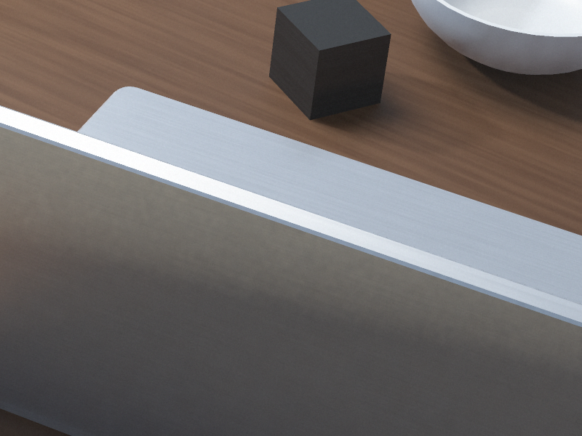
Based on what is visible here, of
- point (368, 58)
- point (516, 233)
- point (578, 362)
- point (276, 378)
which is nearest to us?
point (578, 362)

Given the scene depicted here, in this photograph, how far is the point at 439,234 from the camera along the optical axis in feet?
3.348

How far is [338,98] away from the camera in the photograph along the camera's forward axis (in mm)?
1108

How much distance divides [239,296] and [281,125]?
1.207 ft

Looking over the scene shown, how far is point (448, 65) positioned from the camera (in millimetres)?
1163

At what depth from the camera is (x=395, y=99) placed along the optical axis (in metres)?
1.130

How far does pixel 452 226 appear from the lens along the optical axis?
102.7 centimetres

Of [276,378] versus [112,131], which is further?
[112,131]

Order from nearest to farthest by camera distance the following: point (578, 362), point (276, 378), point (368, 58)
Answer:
point (578, 362)
point (276, 378)
point (368, 58)

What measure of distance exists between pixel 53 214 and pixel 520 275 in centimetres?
31.9

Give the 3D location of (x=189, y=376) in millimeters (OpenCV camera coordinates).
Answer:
(-39, 60, 808)

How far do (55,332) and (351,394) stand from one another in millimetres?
131

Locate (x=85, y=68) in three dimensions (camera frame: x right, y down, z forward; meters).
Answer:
(-0.109, -0.079, 1.122)

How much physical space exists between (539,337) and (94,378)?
231mm

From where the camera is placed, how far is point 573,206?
1.071 m

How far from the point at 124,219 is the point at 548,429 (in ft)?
0.534

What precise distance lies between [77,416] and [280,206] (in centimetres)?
22.7

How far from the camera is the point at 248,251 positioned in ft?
2.337

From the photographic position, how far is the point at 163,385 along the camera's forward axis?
824 mm

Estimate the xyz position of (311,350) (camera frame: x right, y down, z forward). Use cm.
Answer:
(0.7, 4.7, 75.0)

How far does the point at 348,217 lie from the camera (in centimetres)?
102.3

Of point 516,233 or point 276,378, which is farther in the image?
point 516,233
